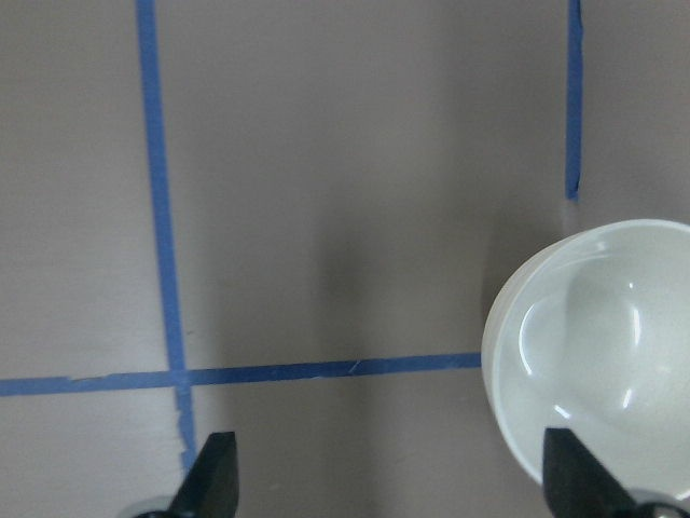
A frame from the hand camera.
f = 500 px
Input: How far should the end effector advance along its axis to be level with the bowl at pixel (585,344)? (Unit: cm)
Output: 16 cm
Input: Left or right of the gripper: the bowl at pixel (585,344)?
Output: right
